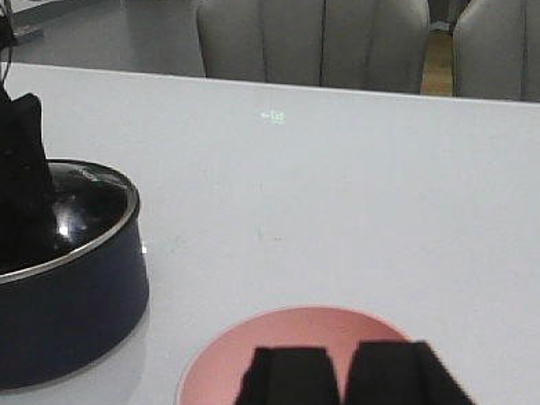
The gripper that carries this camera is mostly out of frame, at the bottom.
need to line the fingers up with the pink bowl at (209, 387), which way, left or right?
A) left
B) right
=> A
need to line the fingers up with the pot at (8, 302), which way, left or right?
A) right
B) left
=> B
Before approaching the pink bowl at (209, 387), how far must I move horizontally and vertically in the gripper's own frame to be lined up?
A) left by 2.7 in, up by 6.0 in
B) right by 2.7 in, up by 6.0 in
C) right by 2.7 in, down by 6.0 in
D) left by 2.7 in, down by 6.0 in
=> D
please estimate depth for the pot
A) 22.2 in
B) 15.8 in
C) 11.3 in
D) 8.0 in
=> B
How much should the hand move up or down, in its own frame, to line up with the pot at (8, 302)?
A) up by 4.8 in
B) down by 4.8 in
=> B
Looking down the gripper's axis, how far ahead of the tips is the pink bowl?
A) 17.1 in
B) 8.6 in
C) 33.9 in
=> B
